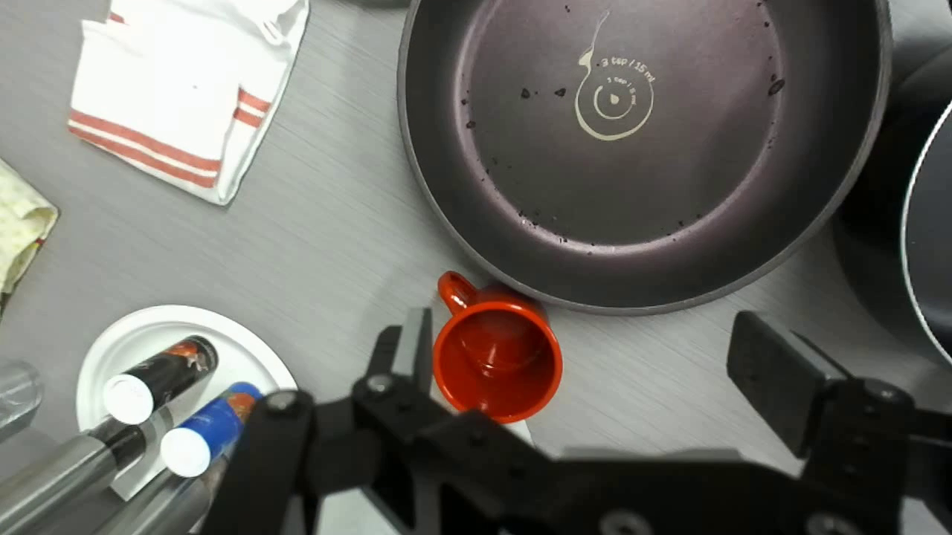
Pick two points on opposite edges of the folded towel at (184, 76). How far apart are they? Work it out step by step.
True size ≈ 15.7 cm
Edge pixels: (81, 42), (277, 107)
Size in the image = √((277 − 81)² + (107 − 42)²) = 206 px
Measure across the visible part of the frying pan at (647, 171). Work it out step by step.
True size ≈ 29.4 cm
Edge pixels: (408, 157), (866, 157)
Size in the image = 866 − 408 = 458 px
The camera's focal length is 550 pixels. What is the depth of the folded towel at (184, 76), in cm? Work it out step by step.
Depth = focal length × true size ÷ size in the image = 550 × 15.7 ÷ 206 = 41.9 cm
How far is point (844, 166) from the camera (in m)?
0.355
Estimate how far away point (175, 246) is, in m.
0.472
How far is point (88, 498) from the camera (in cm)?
39.4
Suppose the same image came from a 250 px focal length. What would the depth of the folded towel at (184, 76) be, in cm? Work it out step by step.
Depth = focal length × true size ÷ size in the image = 250 × 15.7 ÷ 206 = 19.1 cm
